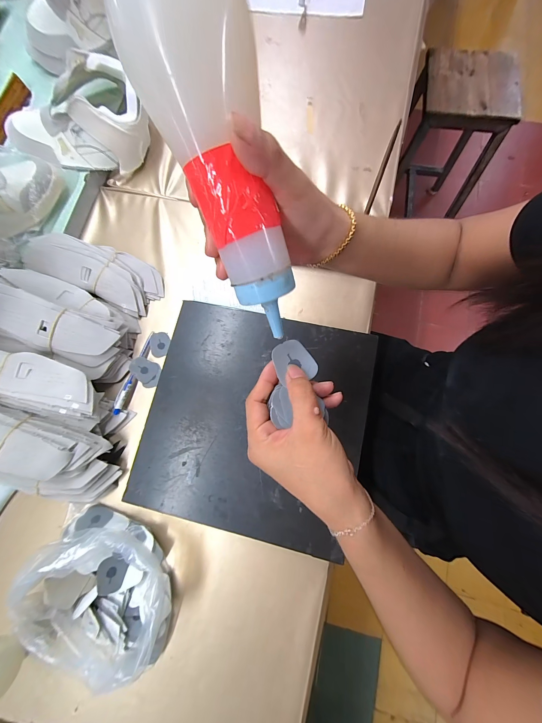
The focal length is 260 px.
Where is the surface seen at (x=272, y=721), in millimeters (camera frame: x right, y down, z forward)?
(2, 445, 324)

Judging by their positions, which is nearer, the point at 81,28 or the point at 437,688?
the point at 437,688

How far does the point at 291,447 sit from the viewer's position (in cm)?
19.2

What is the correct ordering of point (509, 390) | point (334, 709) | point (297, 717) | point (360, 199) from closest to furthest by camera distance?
point (509, 390)
point (297, 717)
point (360, 199)
point (334, 709)

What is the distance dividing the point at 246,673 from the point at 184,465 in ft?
0.880

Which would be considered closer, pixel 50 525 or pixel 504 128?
pixel 50 525

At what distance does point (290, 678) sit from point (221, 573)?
0.486ft

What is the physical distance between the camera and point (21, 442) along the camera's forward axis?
332 millimetres

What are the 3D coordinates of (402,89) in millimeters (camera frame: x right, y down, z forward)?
(261, -540, 522)

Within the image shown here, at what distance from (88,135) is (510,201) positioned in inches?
64.29

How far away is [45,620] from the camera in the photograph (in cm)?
29.8

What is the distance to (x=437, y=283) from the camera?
1.076 feet

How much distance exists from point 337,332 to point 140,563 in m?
0.382

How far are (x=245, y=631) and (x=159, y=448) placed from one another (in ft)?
0.850

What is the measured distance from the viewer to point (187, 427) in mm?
374

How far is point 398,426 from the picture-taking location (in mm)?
391

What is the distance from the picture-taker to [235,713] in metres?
0.325

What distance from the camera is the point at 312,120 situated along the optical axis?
0.508 m

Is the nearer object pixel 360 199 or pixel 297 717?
pixel 297 717

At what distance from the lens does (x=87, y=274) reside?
424mm

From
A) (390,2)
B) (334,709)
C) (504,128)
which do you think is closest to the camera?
(390,2)

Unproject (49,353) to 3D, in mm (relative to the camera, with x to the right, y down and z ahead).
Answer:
(-333, -11, 394)

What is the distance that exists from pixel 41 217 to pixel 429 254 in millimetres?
587
